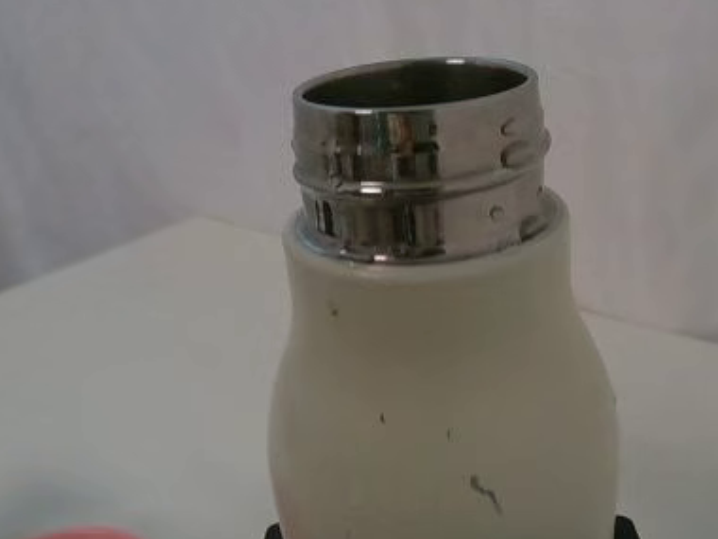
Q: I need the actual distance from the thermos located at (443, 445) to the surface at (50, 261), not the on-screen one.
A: 941 millimeters or so.
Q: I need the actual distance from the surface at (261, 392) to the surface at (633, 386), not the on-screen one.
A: 222 millimeters or so.
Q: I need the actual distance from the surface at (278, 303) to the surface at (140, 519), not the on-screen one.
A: 229 millimeters or so.
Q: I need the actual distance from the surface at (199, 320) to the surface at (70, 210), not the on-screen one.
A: 402 millimeters or so.
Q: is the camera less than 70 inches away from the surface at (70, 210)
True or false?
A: true
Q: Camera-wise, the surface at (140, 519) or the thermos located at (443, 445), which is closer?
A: I'd say the thermos located at (443, 445).
